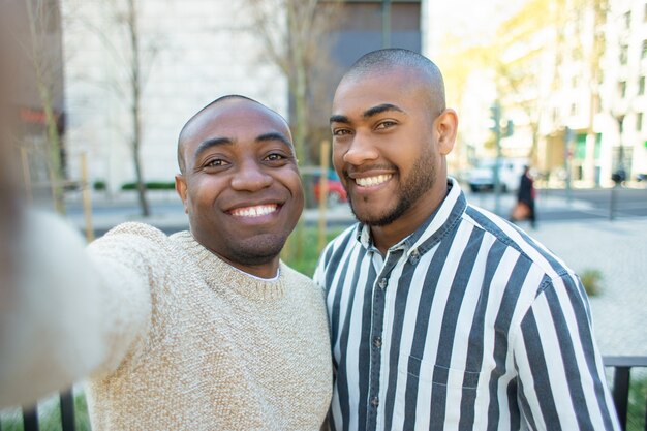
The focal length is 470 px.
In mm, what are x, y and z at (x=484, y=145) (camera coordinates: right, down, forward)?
(16402, -7172, 48000)

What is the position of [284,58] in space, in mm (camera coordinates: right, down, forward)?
(-888, -3598, 10773)

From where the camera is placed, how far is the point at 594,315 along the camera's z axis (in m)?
5.98

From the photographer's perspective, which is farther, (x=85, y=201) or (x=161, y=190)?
(x=161, y=190)

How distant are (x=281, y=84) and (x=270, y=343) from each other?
20.7m

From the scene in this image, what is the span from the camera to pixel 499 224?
1674 millimetres

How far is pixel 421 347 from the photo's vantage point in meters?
1.59

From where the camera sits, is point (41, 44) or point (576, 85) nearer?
point (41, 44)

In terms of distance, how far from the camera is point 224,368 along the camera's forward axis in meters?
1.28

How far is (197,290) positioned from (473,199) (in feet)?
70.9

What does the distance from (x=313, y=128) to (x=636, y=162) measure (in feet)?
79.9

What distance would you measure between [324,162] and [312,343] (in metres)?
6.49

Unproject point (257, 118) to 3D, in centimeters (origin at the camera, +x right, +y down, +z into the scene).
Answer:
(-22, -33, 159)

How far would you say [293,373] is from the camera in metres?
1.48

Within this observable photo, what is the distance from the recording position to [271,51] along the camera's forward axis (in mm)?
9922

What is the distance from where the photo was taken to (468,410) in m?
1.51

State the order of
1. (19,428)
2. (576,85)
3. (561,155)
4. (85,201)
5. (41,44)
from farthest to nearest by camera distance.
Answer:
(561,155), (576,85), (85,201), (41,44), (19,428)

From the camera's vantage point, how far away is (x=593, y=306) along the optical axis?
6.27 meters

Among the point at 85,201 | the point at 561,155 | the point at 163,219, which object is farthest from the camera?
the point at 561,155

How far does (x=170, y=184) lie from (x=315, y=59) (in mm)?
11705

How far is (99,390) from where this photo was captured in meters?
1.16

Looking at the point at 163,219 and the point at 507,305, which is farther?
the point at 163,219

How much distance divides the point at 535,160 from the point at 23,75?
36.5 meters
